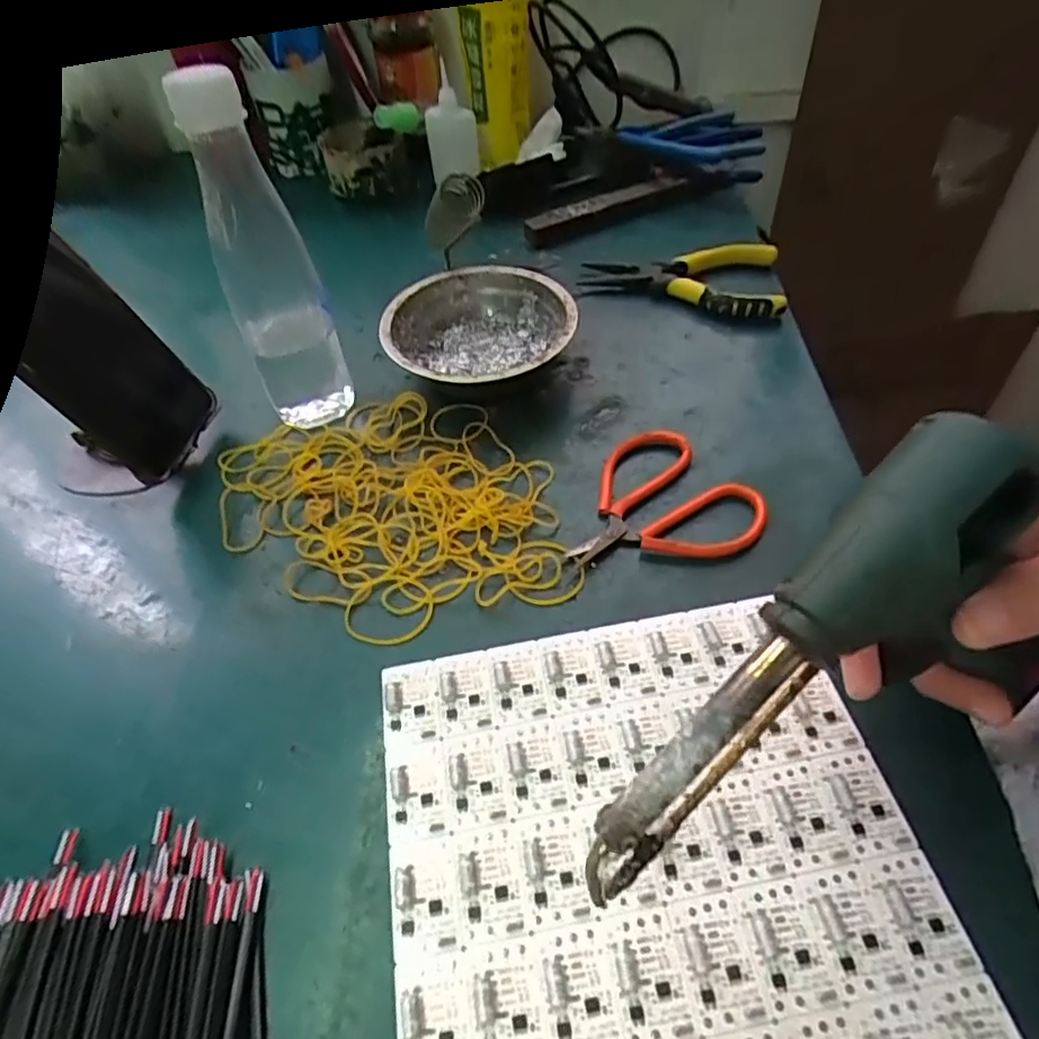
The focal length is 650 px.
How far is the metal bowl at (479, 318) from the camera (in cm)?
44.5
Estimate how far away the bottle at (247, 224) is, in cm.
37.3
